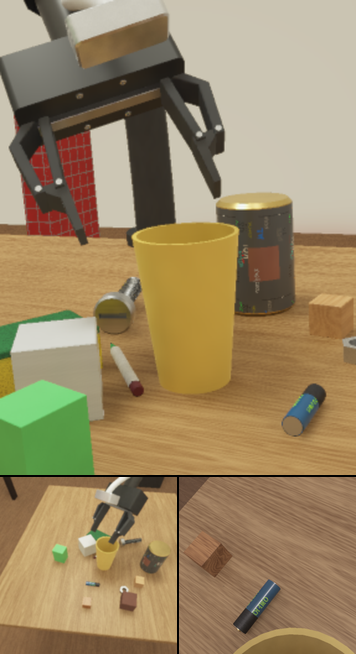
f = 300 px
measured distance the cube at pixel (208,553) to the battery at pixel (256,606) ... 7 cm
lens-to-battery at pixel (256,606) distance ... 26 cm
the cube at pixel (208,553) z distance from camera ... 28 cm
